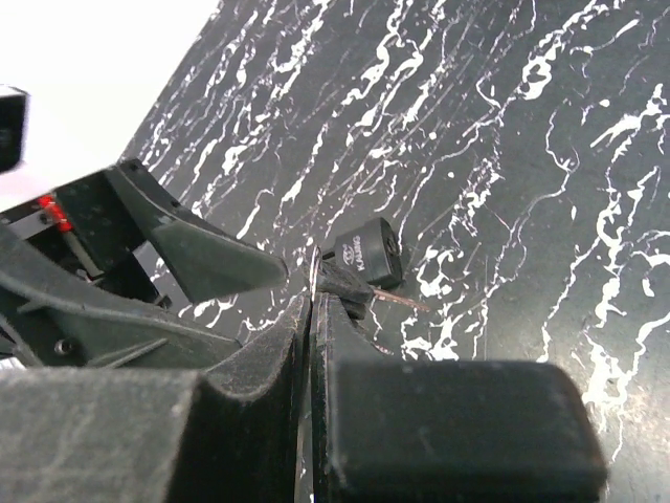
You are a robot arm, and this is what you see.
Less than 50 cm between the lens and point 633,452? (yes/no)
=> yes
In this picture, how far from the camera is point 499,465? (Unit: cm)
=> Looks like 3.0 cm.
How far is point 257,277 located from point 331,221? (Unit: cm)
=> It comes to 16.4 cm.
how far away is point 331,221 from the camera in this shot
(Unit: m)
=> The camera is 0.403 m from point 331,221.
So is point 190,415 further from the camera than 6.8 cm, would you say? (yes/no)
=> no
